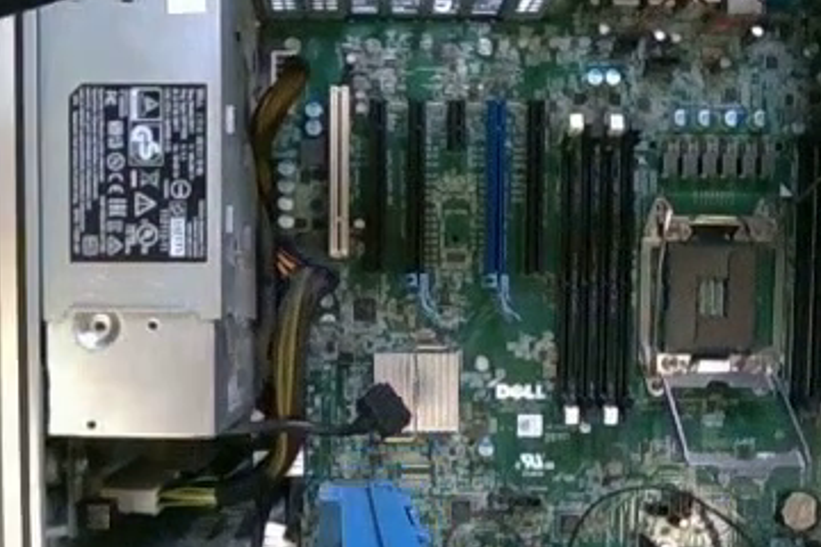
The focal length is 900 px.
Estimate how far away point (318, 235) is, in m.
0.470
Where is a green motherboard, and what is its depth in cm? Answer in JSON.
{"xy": [498, 181], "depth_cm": 46.3}
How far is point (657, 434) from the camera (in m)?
0.482
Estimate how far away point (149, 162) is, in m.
0.326
